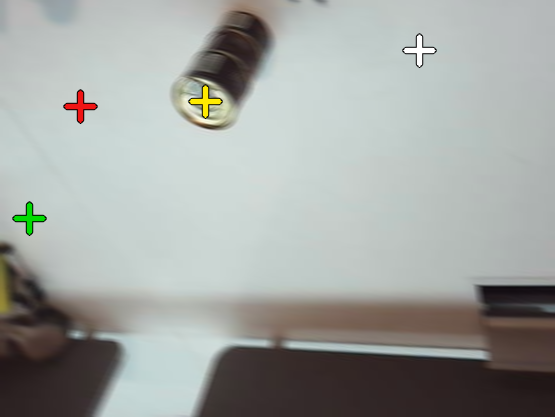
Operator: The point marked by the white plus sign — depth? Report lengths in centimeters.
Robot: 47.1
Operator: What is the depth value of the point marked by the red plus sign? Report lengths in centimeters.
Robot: 61.4
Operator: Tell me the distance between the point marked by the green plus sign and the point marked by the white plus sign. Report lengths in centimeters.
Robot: 62.9
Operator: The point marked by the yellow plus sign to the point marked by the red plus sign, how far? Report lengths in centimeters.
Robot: 25.3
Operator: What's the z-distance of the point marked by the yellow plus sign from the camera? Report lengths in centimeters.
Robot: 43.1
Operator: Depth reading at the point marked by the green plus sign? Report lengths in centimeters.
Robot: 80.6
